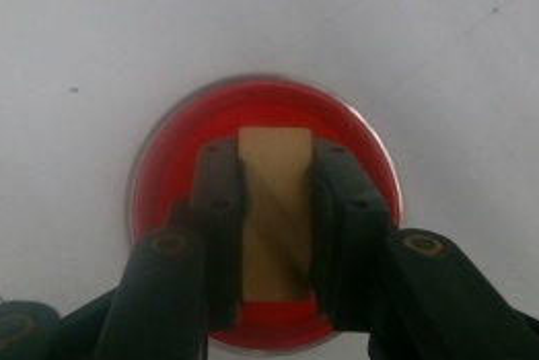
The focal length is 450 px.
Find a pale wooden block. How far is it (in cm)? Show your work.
Position in the image: (274, 225)
Endpoints: (275, 128), (275, 303)
Span in the image = 303 - 128 = 175 px
Physical span: about 3.6 cm
Distance = focal length * physical span / span in the image = 450 * 3.6 / 175 = 9.3 cm
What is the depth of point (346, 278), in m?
0.078
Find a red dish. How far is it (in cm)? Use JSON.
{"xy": [173, 157], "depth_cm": 12.7}
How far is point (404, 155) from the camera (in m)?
0.145
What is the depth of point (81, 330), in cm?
6.6
